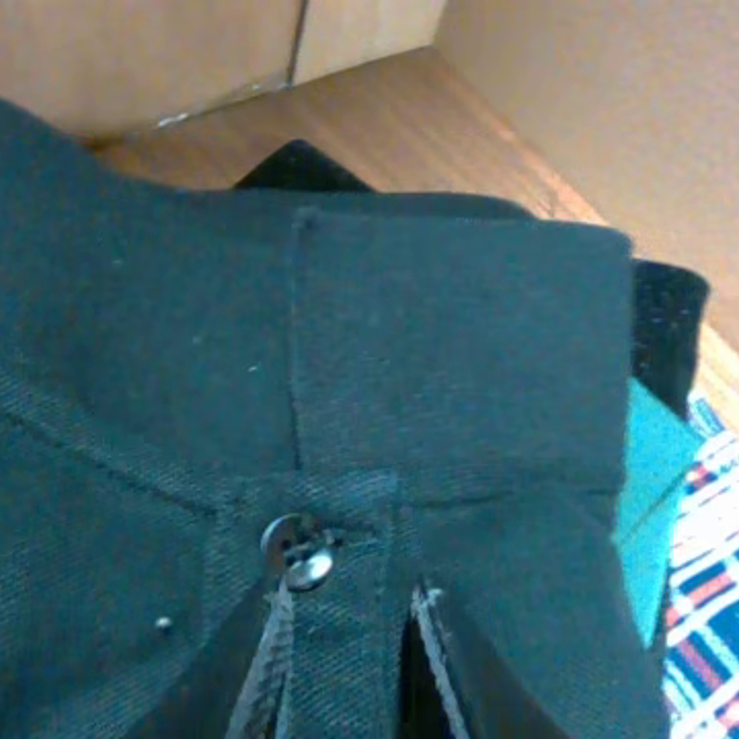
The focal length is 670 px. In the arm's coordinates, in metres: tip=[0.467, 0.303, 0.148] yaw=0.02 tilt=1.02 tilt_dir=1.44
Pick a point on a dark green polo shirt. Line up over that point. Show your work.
Dark green polo shirt: pixel (70, 391)
Spot straight below the gripper: (301, 650)
Error right in the picture: about -0.058 m
Error up in the picture: about 0.060 m
Picture right, in the arm's axes = (cos(yaw), sin(yaw)) = (cos(0.02), sin(0.02)) = (1.000, 0.020)
Picture up, in the arm's axes = (-sin(yaw), cos(yaw)) = (-0.020, 1.000)
Move = error right * picture right + error up * picture up = -0.058 * (1.000, 0.020) + 0.060 * (-0.020, 1.000) = (-0.059, 0.059) m
New position = tip + move = (0.467, 0.303) + (-0.059, 0.059) = (0.408, 0.362) m
Distance to move = sqrt((-0.059)^2 + 0.059^2) = 0.083 m
Lined up to begin with (within 0.02 m)? 0.083 >= 0.02, so no
